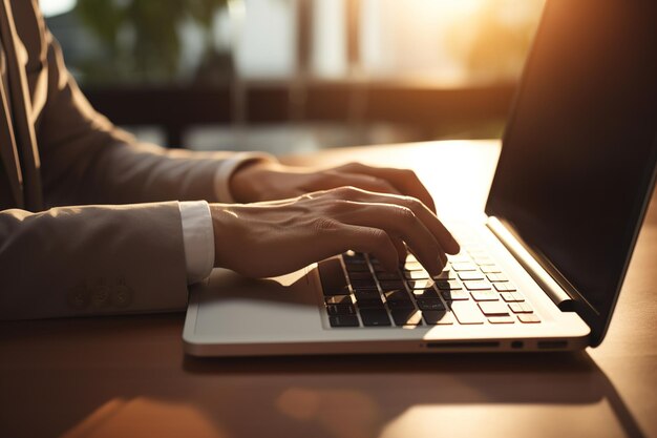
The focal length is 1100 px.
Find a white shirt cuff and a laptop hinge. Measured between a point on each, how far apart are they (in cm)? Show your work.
White shirt cuff: at (197, 240), depth ≈ 61.1 cm
Laptop hinge: at (531, 265), depth ≈ 64.8 cm
Gap across the image ≈ 19.3 cm
Depth gap = 64.8 - 61.1 = 3.7 cm
Distance = sqrt(gap across the image^2 + depth gap^2) = sqrt(19.3^2 + 3.7^2) = 19.7 cm
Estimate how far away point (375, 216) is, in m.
0.621
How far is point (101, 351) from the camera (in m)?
0.556
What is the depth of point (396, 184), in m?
0.738
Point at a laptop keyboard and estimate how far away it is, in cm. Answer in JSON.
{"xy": [420, 293], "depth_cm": 60.4}
